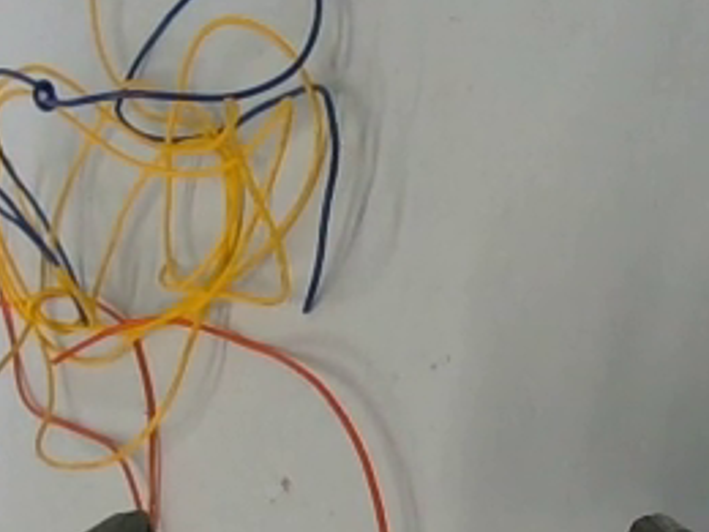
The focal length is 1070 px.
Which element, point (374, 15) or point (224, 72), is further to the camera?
point (224, 72)

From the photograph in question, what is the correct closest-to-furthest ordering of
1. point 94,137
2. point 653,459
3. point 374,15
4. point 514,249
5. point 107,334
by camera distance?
point 653,459
point 514,249
point 374,15
point 107,334
point 94,137

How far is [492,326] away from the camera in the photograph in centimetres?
23.0

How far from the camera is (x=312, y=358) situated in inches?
10.70

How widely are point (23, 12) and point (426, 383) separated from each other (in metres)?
0.26

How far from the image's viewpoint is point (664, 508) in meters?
0.19

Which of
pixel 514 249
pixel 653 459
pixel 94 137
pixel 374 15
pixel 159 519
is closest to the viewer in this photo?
pixel 653 459

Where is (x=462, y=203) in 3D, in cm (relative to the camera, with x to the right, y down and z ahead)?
(2.4, -1.3, 24.3)

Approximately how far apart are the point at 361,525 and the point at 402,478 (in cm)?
1.8

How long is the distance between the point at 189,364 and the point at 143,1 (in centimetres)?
12.3

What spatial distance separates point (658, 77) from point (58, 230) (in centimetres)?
23.5

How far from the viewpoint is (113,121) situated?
1.182ft

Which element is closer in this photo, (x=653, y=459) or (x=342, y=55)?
(x=653, y=459)

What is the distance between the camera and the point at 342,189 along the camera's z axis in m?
0.27

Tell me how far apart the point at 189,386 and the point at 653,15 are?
0.541 ft

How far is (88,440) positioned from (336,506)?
122 millimetres

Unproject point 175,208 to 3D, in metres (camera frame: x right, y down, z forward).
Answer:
(-0.053, -0.016, 0.326)

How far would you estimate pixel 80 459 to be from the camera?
350 millimetres

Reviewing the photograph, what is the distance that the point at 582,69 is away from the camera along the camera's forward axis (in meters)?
0.22

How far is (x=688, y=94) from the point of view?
205 mm

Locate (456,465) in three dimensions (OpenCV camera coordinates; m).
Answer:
(0.023, 0.044, 0.231)

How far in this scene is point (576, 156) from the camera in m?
0.22
